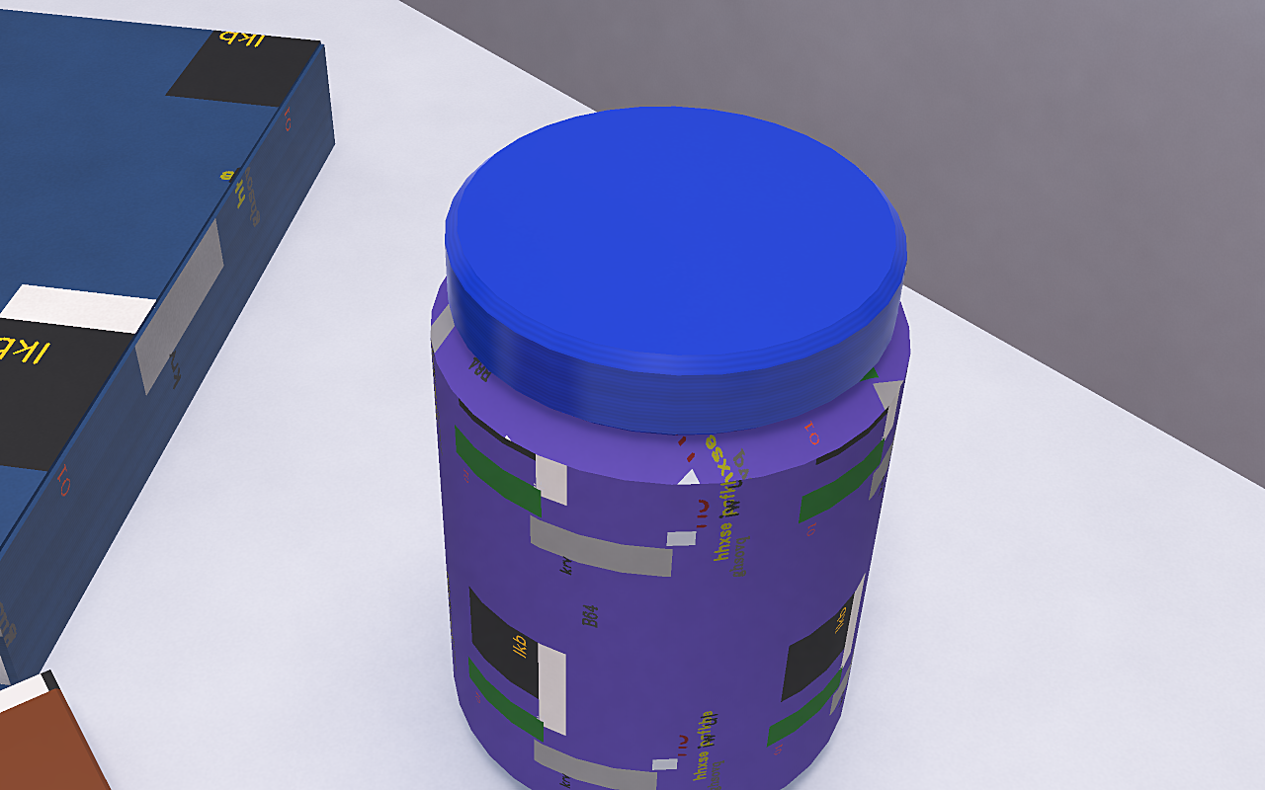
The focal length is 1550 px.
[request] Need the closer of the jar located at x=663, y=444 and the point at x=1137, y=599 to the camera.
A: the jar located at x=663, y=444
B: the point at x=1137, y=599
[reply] A: the jar located at x=663, y=444
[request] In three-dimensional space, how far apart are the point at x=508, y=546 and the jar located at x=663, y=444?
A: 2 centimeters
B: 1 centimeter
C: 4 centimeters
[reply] C: 4 centimeters
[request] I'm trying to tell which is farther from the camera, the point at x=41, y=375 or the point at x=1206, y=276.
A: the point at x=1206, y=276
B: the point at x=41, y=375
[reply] A: the point at x=1206, y=276
